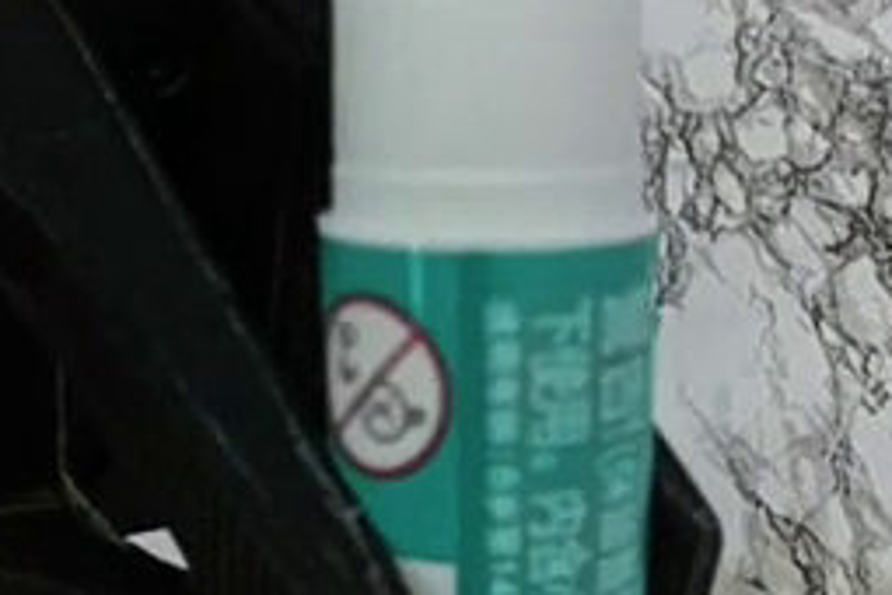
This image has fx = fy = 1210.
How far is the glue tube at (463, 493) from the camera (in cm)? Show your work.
Actual size ≈ 1.6 cm
Opposite edges: (355, 493), (645, 493)
Size in pixels = 645 − 355 = 290 px
Depth = focal length × actual size / size in pixels = 1210 × 1.6 / 290 = 6.7 cm
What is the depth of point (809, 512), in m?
0.407
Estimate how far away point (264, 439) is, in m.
0.069
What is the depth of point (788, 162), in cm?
49.7
